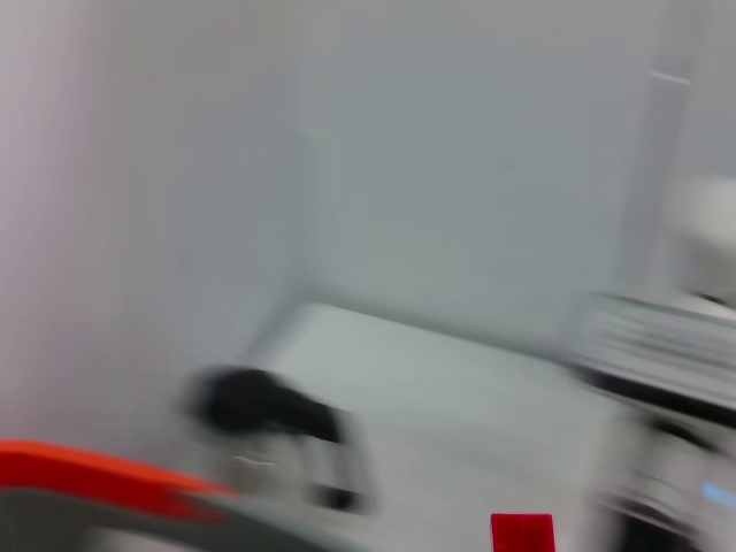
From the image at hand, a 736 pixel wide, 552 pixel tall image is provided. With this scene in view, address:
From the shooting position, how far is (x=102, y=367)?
0.457 metres

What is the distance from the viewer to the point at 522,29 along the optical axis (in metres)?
0.710

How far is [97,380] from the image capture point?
45.4 centimetres

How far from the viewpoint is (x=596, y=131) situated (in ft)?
2.396

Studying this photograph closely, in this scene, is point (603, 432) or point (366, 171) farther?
point (366, 171)

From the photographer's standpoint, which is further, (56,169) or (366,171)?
(366,171)

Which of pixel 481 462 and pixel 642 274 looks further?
pixel 642 274

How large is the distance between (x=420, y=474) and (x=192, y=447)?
206 millimetres

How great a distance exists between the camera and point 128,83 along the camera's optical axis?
1.424 ft

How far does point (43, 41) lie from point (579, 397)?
0.633m

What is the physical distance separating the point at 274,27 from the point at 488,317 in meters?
0.424

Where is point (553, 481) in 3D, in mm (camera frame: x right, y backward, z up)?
(180, -655, -187)

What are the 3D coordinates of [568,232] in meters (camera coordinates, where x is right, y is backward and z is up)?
(0.232, -0.782, 0.053)

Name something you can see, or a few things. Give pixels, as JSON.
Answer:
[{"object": "small red block", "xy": [523, 533]}]

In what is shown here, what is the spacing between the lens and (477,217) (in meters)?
0.807

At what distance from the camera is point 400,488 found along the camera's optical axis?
627 mm

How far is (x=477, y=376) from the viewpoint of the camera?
2.605ft

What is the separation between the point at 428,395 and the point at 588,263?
234mm
